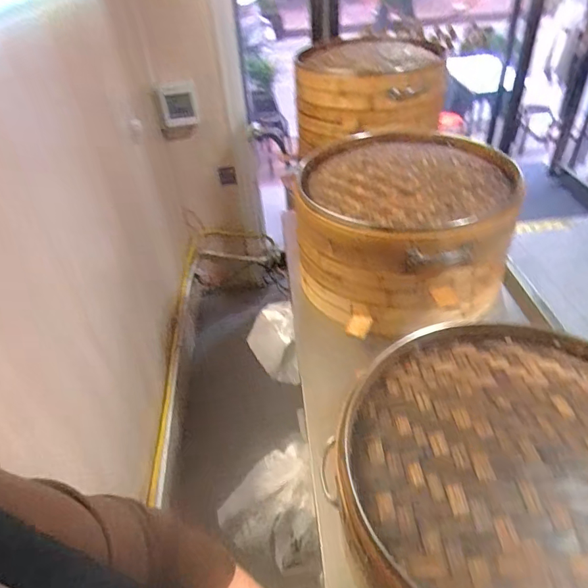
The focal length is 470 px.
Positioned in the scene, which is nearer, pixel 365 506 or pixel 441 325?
pixel 365 506

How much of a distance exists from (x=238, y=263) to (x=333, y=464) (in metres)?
1.681

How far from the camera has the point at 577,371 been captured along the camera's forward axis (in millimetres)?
737

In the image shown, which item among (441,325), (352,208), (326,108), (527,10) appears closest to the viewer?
(441,325)

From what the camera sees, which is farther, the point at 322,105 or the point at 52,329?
the point at 322,105

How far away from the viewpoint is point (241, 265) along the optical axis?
2274 millimetres

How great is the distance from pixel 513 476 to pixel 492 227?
519mm

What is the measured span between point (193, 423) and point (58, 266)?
128.8cm

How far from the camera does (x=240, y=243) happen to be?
2219 millimetres

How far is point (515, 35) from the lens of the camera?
6.810ft

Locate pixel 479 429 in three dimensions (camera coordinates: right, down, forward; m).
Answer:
(0.255, 0.186, 0.638)

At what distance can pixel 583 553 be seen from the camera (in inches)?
20.43

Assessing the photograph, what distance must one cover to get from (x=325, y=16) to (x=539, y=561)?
7.023ft

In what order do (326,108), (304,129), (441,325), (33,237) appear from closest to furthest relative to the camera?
(441,325), (33,237), (326,108), (304,129)

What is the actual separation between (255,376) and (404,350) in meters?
1.411

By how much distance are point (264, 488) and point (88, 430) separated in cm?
53.5

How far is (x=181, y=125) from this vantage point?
5.703ft

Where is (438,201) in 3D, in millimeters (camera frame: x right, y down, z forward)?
(305, -196, 984)

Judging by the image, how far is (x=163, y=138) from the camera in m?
1.800

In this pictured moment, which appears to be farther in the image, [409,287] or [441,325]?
[409,287]

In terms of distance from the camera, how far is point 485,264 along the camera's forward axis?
95.9 centimetres

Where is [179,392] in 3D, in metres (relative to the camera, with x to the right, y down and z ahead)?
(-0.539, 0.464, 2.183)

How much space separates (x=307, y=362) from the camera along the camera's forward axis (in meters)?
1.507
